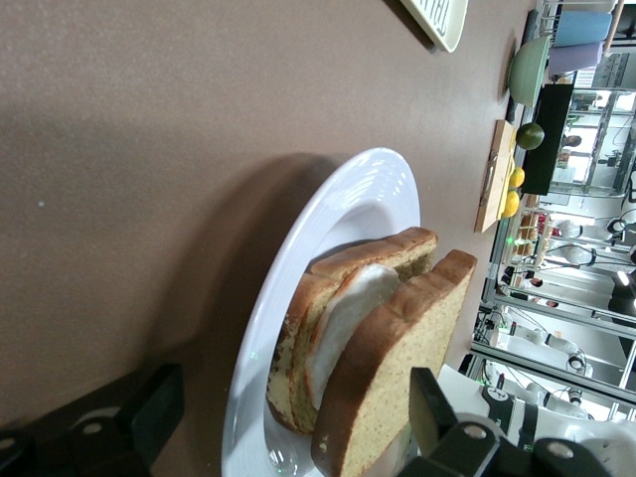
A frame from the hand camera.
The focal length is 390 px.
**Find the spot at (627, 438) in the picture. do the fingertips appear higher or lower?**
higher

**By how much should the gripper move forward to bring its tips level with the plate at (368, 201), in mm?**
56

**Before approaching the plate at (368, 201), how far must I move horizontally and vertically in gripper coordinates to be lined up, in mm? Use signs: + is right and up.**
(36, 81)

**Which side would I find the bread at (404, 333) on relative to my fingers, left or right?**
right

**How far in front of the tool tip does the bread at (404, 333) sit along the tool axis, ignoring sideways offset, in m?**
0.018

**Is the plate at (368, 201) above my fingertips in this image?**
yes

